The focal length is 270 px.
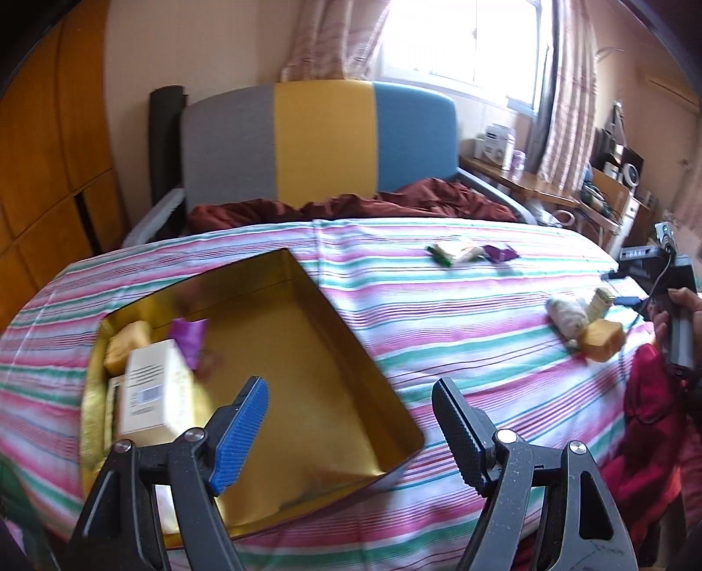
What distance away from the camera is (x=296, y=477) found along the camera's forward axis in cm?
17.9

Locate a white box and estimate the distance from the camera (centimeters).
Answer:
(151, 395), 16.3 centimeters

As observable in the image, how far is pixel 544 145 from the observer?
1135 millimetres

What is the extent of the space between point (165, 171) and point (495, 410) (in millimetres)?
1225

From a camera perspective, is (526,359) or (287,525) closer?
(287,525)

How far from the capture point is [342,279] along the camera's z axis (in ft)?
1.219

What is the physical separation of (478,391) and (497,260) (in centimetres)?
27.9

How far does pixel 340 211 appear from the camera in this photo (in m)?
0.520

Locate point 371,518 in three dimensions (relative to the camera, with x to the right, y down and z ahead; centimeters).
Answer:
(1.6, 15.5, 15.3)

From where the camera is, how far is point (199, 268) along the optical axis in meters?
0.383

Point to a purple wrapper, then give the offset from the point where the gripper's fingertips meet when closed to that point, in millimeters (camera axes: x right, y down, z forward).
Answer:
[191,341], offset (-162, 0, 111)

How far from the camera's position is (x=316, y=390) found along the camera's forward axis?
0.241 meters

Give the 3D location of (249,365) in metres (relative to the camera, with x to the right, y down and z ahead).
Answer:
(-0.101, 0.059, 0.256)

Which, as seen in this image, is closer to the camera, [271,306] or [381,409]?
[381,409]

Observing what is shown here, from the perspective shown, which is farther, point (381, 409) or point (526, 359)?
point (526, 359)

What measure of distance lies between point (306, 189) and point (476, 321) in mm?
810

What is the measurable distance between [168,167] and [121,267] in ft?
2.186

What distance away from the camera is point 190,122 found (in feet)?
2.280

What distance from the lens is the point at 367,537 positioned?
142 millimetres
